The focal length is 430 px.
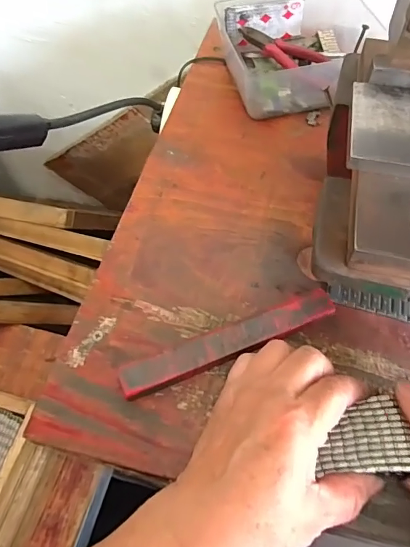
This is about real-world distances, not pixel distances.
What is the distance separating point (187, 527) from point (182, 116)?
34.1cm

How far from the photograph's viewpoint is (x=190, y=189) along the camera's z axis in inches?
14.80

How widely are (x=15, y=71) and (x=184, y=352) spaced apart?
2.221ft

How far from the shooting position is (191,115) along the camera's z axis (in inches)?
16.49

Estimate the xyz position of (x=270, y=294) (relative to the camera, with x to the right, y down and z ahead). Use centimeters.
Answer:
(5.0, 1.4, 32.5)

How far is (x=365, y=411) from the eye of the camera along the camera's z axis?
0.883ft

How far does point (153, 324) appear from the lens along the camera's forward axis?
32.1 centimetres

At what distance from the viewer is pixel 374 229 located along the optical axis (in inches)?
9.00

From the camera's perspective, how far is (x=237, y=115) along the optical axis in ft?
1.362

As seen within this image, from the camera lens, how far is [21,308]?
1.856 ft

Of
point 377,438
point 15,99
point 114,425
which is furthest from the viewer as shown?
point 15,99

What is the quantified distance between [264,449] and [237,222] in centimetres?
18.3

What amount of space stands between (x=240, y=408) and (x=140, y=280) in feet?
0.430

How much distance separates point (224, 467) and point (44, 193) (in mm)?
968

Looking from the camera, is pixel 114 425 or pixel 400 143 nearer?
pixel 400 143

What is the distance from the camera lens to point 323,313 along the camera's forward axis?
305 millimetres

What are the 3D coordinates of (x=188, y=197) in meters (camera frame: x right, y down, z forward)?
(-0.014, -0.069, 0.372)

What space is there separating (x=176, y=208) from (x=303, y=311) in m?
0.140

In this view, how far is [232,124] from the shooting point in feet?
1.341

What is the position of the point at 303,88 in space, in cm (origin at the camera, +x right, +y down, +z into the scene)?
(10.1, -18.9, 40.5)

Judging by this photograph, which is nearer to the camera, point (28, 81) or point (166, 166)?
point (166, 166)

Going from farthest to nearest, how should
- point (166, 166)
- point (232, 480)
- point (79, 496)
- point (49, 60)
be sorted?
1. point (49, 60)
2. point (79, 496)
3. point (166, 166)
4. point (232, 480)

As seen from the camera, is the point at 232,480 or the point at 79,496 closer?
the point at 232,480
